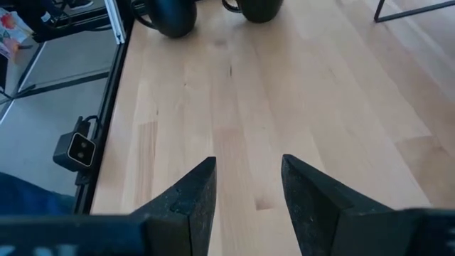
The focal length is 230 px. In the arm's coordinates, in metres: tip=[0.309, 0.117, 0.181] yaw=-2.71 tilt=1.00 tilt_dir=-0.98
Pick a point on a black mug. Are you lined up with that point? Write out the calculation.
Black mug: at (173, 13)
Going straight down, the gripper lands at: (278, 240)
Error right in the image ≈ -0.150 m
Error up in the image ≈ 0.408 m
Image right, in the arm's axes = (cos(yaw), sin(yaw)) = (cos(-2.71), sin(-2.71)) = (-0.908, -0.418)
Image up, in the arm's axes = (-sin(yaw), cos(yaw)) = (0.418, -0.908)
Move = error right · image right + error up · image up = -0.150 · (-0.908, -0.418) + 0.408 · (0.418, -0.908) = (0.307, -0.308) m
Target = tip + move = (0.309, 0.117) + (0.307, -0.308) = (0.616, -0.191) m
Distance to move = √(0.307² + (-0.308)²) = 0.435 m
Lined up (within 0.02 m)? 0.435 ≥ 0.02, so no
